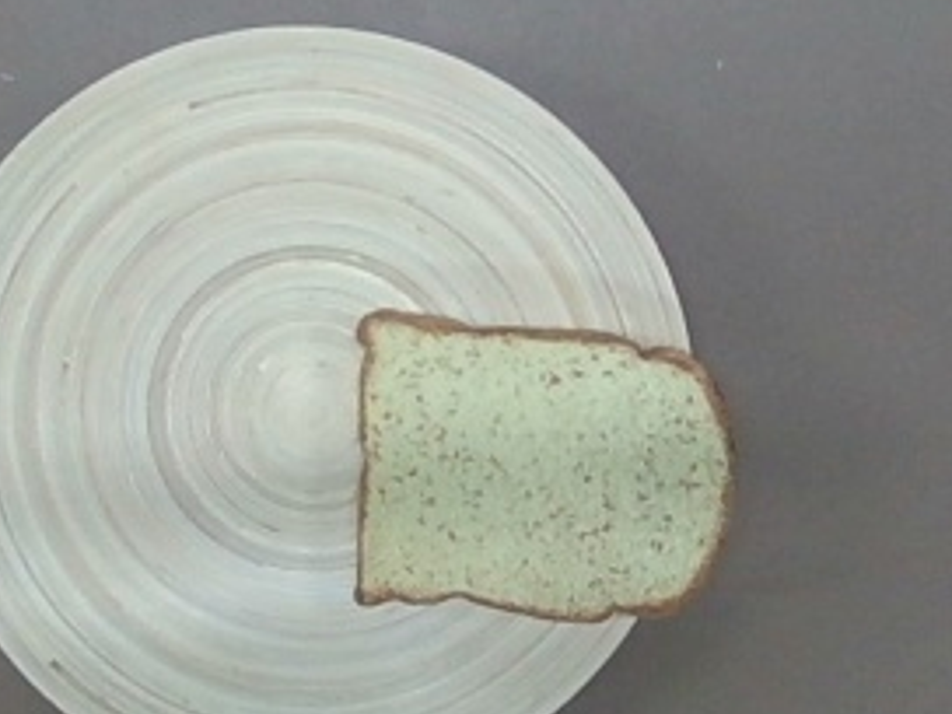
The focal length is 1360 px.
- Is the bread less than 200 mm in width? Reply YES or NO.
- YES
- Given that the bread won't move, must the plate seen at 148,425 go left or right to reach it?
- right
